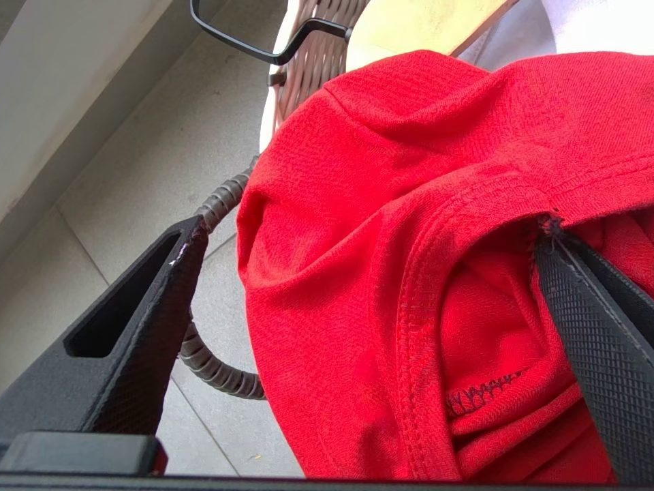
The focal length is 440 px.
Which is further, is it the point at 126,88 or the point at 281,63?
the point at 126,88

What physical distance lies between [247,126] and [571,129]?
53.7 centimetres

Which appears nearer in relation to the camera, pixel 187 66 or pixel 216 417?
pixel 187 66

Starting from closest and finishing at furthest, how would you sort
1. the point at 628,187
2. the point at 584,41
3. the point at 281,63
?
the point at 628,187, the point at 584,41, the point at 281,63

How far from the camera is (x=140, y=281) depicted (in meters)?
0.10

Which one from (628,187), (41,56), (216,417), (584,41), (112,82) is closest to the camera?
(628,187)

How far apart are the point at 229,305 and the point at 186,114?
0.940 ft

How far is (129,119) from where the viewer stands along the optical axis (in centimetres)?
66.6

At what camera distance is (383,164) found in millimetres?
137

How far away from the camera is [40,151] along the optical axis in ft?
2.02

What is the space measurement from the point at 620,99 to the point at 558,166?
0.02m

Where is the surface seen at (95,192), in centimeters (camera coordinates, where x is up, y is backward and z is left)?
(8.5, -72.4, 37.7)

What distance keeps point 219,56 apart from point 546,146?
570 millimetres

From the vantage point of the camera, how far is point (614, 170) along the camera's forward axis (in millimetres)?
97

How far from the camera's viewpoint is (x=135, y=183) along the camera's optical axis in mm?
689

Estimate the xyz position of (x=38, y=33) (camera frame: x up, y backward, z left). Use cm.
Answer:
(20.6, -43.4, 28.1)

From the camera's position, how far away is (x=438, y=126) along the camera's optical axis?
0.13 meters

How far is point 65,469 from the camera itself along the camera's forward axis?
5.8cm

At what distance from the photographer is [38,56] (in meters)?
0.46

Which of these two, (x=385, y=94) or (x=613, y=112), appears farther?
(x=385, y=94)

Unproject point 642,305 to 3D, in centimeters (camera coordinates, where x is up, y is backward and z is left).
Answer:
(-1.2, -8.6, -6.2)

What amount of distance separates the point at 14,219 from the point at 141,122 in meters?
0.29

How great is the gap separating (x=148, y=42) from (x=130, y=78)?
0.214ft
